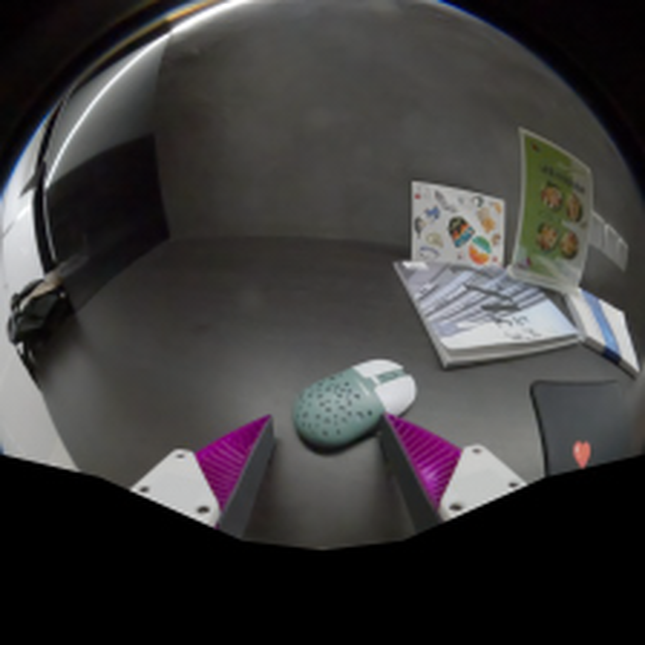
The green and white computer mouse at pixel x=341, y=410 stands 3.9 cm high.
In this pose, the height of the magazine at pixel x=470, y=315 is 2.9 cm.
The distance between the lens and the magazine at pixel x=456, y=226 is 39.9 cm.
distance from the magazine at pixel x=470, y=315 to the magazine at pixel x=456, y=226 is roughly 21.1 cm
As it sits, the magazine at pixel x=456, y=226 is 14.2 cm tall.
